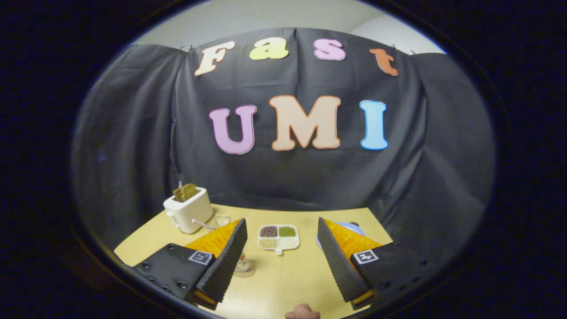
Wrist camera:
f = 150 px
How far does the camera sit from the white toaster @ [188, 210], in centimeters?
=> 45.5
What's the distance to the surface at [306, 79] from the camera position, in centimeters?
=> 62.2
I wonder if the surface at [232, 242] is further away from the camera than the bottle @ [245, 265].
=> no
Which one is less deep in the scene, the surface at [352, 227] or the surface at [283, 250]?
=> surface at [283, 250]
How far is the surface at [300, 180] from me, looking through this camera, in centimeters?
=> 77.7
